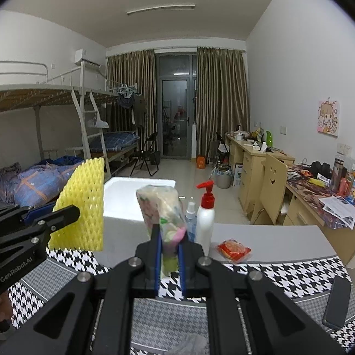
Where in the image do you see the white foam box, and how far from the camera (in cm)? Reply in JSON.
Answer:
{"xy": [125, 196], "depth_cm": 42.8}

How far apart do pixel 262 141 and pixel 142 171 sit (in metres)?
2.255

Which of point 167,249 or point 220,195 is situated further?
point 220,195

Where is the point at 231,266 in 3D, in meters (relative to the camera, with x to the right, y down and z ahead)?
(0.131, 0.209, 0.344)

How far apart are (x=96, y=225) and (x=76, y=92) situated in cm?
207.1

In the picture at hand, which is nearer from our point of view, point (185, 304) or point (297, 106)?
point (185, 304)

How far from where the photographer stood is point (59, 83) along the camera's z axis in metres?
2.004

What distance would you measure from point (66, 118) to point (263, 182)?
122.59 inches

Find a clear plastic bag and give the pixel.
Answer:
(163, 216)

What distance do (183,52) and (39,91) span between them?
3210mm

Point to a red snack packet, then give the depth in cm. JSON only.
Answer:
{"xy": [234, 250], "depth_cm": 36.8}

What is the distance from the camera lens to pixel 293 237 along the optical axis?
418 millimetres

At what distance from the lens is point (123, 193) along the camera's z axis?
1.394 feet

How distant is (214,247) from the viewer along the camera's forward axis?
0.410m

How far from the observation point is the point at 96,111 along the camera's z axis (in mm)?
1764

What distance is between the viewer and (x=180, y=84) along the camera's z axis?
3460 millimetres

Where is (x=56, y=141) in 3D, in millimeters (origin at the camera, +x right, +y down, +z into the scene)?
(-2009, -626, 2231)

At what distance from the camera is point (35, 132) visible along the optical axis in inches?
68.41

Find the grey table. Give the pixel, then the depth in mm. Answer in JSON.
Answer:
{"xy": [278, 240], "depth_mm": 413}

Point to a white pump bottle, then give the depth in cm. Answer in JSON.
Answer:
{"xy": [205, 218], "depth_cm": 31.8}

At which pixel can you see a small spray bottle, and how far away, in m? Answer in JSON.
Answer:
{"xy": [191, 216], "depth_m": 0.387}

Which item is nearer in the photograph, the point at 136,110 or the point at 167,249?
the point at 167,249

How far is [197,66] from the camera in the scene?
3.110 m
